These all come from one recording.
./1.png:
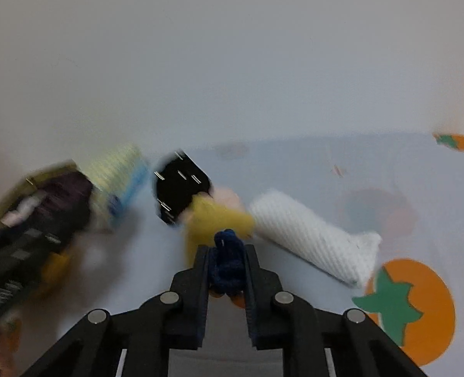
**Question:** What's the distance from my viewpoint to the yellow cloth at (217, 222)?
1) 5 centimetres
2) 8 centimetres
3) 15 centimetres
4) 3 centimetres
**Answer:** 3

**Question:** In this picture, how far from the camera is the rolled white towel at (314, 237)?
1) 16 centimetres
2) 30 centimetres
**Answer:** 1

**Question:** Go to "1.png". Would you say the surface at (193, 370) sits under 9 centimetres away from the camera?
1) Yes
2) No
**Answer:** 2

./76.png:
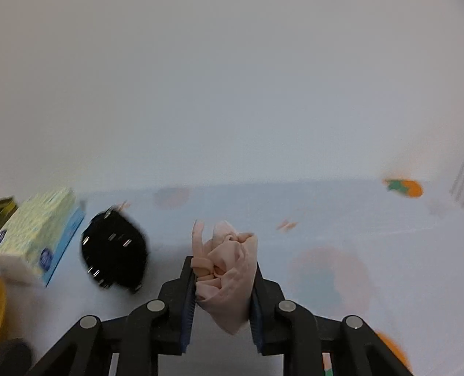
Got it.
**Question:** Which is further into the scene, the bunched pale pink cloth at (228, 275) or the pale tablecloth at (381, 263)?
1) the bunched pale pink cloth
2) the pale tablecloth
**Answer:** 2

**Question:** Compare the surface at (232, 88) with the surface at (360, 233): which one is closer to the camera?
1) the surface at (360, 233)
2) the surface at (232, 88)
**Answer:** 1

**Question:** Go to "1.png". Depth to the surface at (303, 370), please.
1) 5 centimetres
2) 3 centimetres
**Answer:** 1

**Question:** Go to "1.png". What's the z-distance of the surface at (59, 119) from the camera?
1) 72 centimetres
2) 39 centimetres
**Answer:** 2

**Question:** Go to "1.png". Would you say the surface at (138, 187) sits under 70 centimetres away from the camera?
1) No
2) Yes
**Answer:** 2

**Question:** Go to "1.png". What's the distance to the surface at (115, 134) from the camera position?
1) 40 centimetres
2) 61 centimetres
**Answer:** 1

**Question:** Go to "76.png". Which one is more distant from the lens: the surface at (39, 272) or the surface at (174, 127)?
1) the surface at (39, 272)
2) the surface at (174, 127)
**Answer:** 2

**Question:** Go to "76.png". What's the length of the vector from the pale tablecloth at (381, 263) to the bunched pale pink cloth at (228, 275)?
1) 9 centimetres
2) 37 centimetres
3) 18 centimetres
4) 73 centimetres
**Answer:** 3

